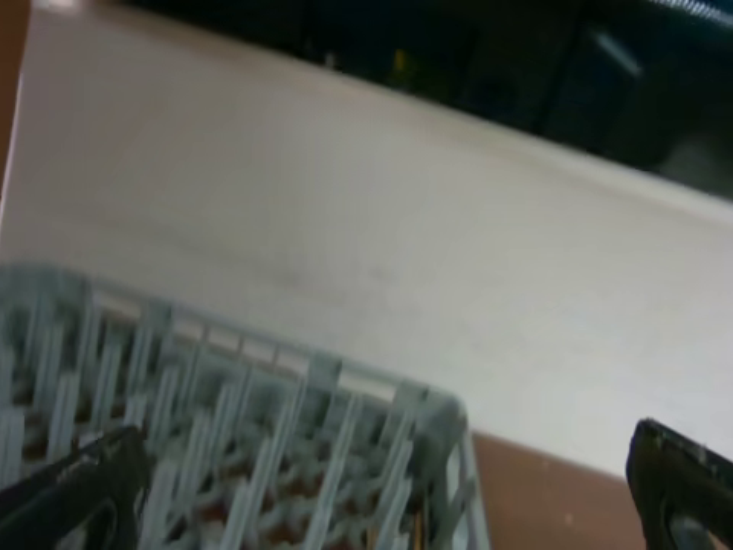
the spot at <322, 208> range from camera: 63.7 centimeters
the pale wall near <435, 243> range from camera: 62.8 centimeters
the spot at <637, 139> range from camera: 61.8 centimeters
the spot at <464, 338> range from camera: 65.2 centimeters
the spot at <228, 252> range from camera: 66.8 centimeters
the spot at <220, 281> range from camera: 67.9 centimeters
